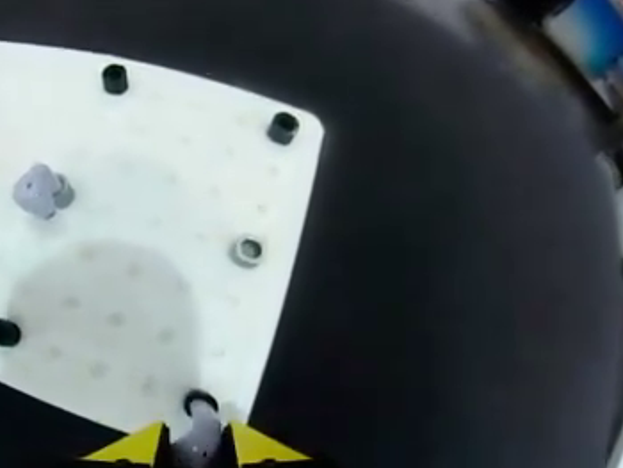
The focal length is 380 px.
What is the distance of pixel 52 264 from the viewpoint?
11.8cm

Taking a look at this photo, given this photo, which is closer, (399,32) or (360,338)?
(360,338)

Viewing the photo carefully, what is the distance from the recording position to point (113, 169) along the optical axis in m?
0.137

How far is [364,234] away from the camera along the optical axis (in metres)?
0.174

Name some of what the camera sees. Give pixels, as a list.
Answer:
- small pale earbud [193,440]

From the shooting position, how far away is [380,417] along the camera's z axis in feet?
0.496

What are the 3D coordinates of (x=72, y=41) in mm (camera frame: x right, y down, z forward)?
(-118, -111, 155)

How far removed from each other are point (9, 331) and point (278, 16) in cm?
21.8

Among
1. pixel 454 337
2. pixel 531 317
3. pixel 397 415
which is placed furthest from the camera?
pixel 531 317

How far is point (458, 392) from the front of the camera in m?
0.169

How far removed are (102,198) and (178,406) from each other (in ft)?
0.285

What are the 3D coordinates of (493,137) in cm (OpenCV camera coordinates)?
(13.0, -6.9, 23.6)

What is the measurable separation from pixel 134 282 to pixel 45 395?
56mm

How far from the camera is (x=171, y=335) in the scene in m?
0.126

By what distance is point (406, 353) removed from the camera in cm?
16.4

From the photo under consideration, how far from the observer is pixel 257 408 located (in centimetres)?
13.4

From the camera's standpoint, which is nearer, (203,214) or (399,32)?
(203,214)

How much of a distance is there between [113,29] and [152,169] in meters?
0.100
